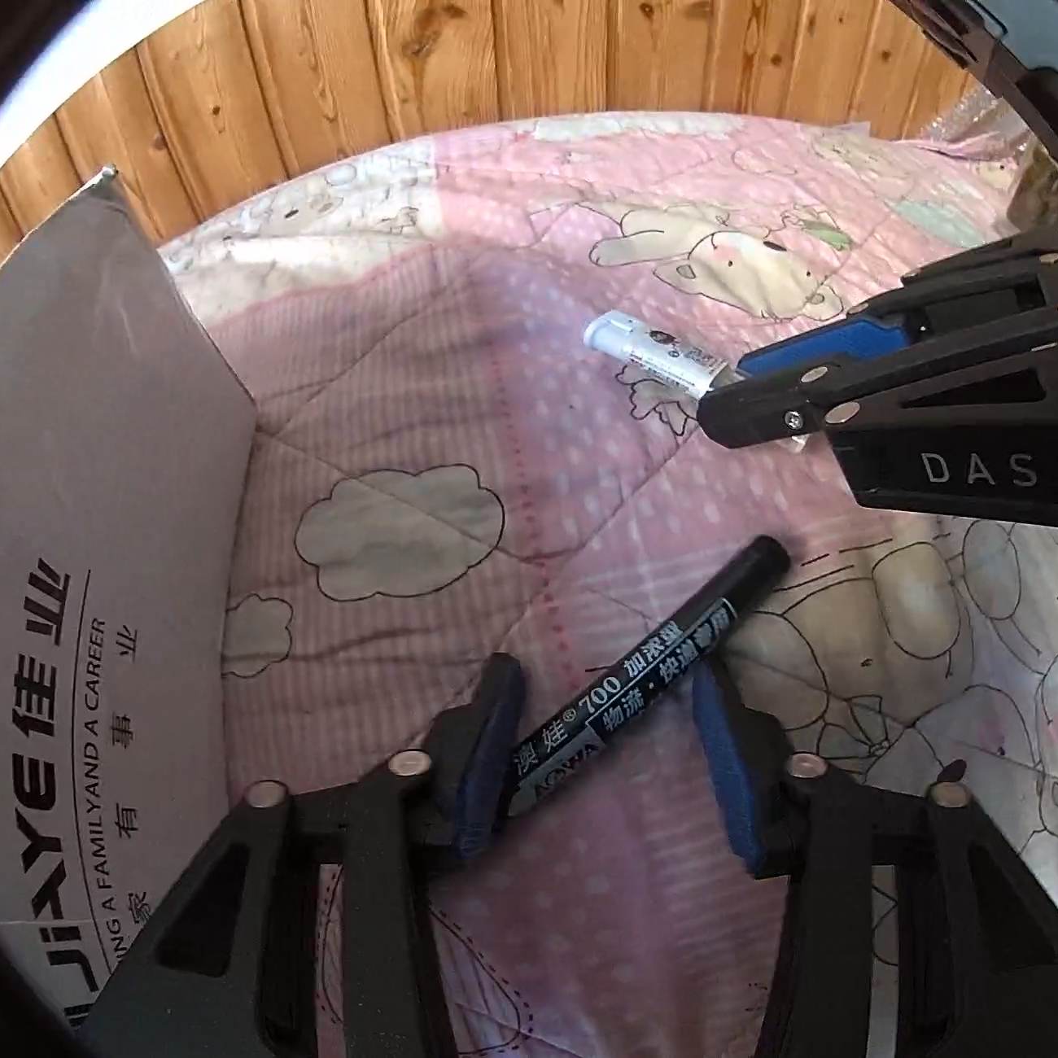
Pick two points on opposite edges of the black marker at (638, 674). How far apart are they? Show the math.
True span ≈ 1.2 cm
Opposite edges: (624, 658), (657, 696)
Span in the image = √((657 - 624)² + (696 - 658)²) = 50 px
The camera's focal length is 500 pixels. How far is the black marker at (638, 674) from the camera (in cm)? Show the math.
Depth = focal length · true span / span in the image = 500 · 1.2 / 50 = 12.0 cm
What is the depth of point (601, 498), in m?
0.147
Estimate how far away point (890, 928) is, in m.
0.090
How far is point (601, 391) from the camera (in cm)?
16.4
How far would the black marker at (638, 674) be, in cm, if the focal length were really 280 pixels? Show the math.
Depth = focal length · true span / span in the image = 280 · 1.2 / 50 = 6.7 cm
